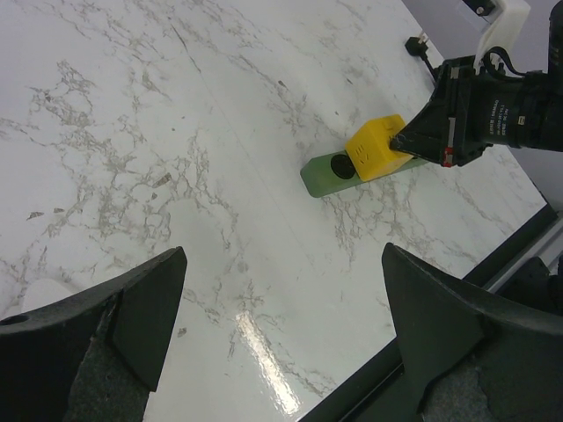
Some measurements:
**Estimate the true distance between the spot at 201,153 and the spot at 70,33.**
8.5 inches

**Which object has the greater depth, the spot at 440,33 or the spot at 201,153?**
the spot at 440,33

**the depth at the spot at 179,37?**
18.8 inches

